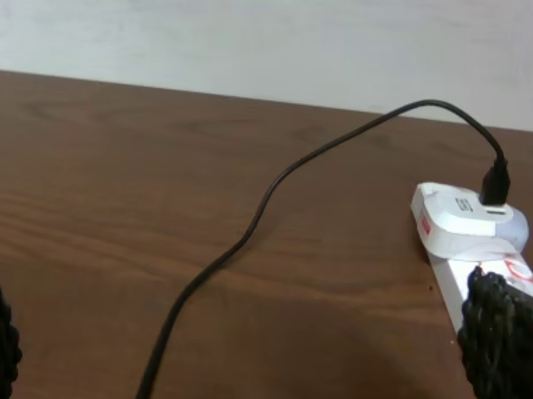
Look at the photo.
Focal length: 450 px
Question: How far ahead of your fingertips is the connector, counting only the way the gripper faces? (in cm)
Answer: 21.5

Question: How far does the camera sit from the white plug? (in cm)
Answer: 31.0

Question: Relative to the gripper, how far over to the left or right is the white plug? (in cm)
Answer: right 16.5

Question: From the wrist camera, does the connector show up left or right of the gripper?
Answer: right

